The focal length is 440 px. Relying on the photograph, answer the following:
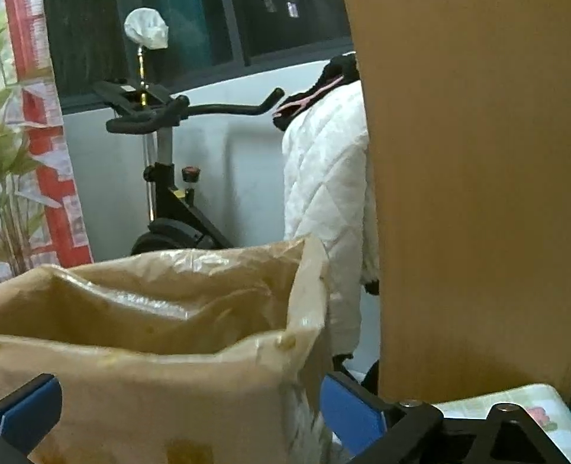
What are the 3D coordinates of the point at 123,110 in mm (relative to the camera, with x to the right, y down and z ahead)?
(-444, -354, 1163)

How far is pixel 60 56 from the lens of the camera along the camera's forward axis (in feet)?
4.789

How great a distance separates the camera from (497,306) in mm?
518

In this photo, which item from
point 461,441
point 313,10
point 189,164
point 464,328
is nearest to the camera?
point 461,441

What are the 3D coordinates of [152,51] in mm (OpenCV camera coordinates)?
(-513, -755, 1661)

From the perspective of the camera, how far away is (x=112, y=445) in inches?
8.70

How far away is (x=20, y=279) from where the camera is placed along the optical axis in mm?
389

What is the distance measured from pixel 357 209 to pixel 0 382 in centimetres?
61.9

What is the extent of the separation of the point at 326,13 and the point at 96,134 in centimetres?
91.8

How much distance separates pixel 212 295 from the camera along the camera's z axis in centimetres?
39.7

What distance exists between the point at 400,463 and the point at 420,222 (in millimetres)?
510

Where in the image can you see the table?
(563, 430)

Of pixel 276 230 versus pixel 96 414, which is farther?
pixel 276 230

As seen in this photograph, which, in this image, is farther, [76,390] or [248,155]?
[248,155]

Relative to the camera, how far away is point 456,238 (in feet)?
1.738

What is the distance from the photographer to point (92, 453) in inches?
8.93

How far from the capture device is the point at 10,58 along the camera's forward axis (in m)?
0.919

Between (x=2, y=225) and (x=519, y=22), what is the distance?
3.694ft
